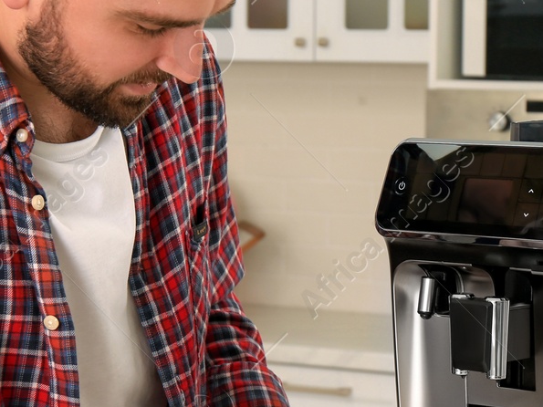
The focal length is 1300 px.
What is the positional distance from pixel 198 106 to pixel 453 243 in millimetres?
422

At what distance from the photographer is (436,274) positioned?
45.6 inches

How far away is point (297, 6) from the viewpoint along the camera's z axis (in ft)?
10.4

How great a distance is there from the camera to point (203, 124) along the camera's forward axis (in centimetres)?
145

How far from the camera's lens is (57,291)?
3.90 feet

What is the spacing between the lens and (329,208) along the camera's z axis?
3518 millimetres

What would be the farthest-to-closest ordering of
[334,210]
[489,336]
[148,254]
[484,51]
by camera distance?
1. [334,210]
2. [484,51]
3. [148,254]
4. [489,336]

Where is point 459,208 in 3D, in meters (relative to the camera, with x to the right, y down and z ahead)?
(0.16, 0.00, 1.12)

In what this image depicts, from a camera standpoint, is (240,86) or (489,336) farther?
(240,86)

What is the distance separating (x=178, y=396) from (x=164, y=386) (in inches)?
0.7

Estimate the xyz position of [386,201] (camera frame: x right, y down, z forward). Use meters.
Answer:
(0.10, 0.00, 1.18)

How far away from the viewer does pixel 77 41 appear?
46.1 inches

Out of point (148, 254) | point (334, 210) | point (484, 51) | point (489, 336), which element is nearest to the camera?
point (489, 336)

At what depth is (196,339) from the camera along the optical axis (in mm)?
1380

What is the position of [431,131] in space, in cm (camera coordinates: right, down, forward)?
(40, -18, 324)

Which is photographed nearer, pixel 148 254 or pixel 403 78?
pixel 148 254

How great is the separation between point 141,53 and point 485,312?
15.2 inches

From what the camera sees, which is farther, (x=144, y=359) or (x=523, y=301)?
(x=144, y=359)

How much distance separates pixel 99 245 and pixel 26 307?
0.38 feet

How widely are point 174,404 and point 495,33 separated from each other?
5.73 feet

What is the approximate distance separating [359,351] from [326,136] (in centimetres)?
77

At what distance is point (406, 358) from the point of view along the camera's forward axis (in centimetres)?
120

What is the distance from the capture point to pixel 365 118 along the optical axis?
11.2 ft
